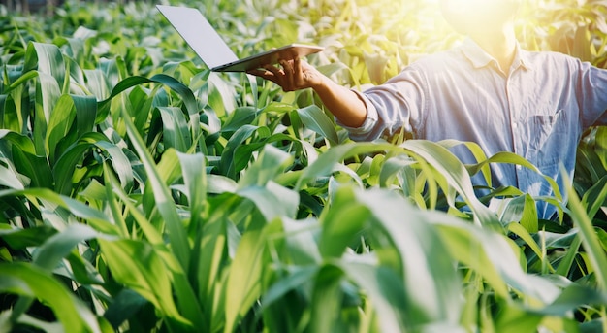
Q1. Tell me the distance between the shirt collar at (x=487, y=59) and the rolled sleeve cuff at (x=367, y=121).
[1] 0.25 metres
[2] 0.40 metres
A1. 2

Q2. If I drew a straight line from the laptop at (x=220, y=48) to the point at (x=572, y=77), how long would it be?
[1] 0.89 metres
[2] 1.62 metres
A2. 1

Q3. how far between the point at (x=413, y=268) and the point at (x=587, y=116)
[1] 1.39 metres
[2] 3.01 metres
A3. 1

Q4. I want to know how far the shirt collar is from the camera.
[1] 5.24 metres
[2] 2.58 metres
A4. 2

